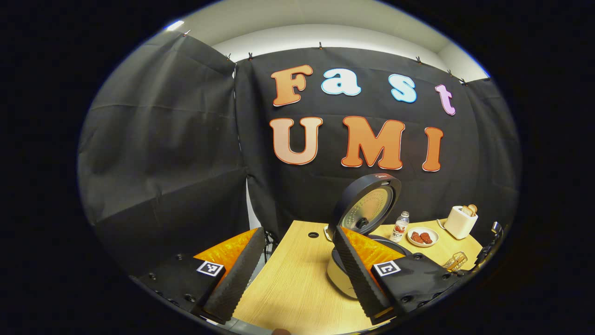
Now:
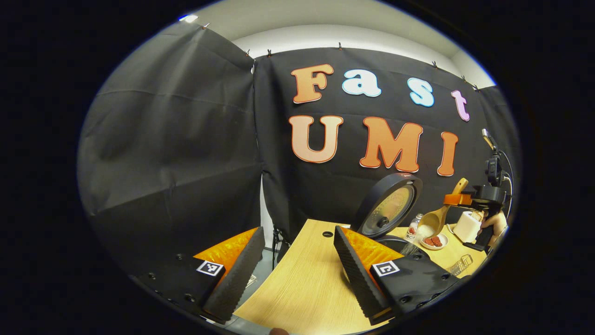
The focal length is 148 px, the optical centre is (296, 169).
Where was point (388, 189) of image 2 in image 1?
[361, 190]
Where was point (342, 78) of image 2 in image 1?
[322, 79]
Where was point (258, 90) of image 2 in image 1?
[239, 94]
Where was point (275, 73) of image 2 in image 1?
[256, 77]
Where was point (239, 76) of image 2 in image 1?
[219, 81]
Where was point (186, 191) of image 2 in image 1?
[172, 199]
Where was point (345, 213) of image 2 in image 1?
[328, 214]
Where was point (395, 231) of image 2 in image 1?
[379, 231]
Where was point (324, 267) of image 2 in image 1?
[309, 268]
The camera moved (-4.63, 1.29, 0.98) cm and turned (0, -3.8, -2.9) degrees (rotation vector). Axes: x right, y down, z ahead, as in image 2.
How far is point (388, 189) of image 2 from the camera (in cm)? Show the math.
In image 1: (361, 190)
Lens distortion: too large to triangulate
Estimated depth ≈ 28.0 cm
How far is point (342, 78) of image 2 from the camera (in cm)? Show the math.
In image 1: (322, 79)
Lens distortion: too large to triangulate
Estimated depth ≈ 69.9 cm
